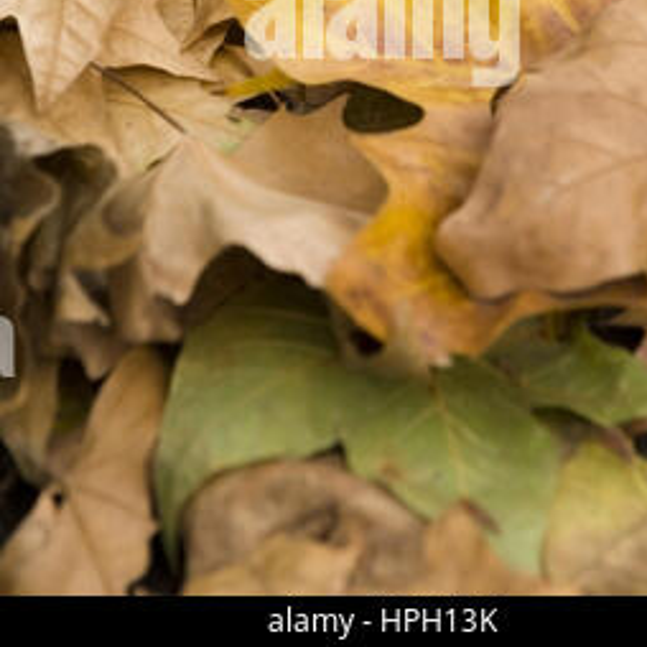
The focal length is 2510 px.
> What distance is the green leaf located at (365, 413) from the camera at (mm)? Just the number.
517
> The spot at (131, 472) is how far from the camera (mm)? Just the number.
512
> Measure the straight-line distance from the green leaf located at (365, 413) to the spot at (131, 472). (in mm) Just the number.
49
